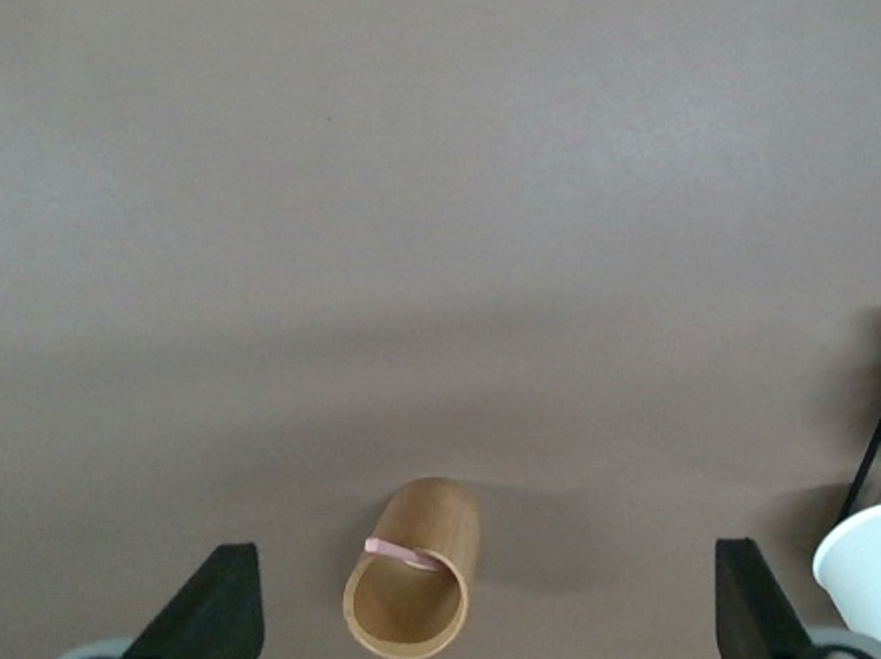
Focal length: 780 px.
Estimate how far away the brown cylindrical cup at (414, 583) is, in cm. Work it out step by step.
Real span ~ 13.8 cm
Endpoints: (380, 653), (463, 487)
Span in the image = sqrt((463 - 380)**2 + (653 - 487)**2) = 186 px
Distance from the camera = focal length * real span / span in the image = 780 * 13.8 / 186 = 57.9 cm
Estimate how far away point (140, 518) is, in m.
0.630
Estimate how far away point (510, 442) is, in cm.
62.1
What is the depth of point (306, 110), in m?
0.599
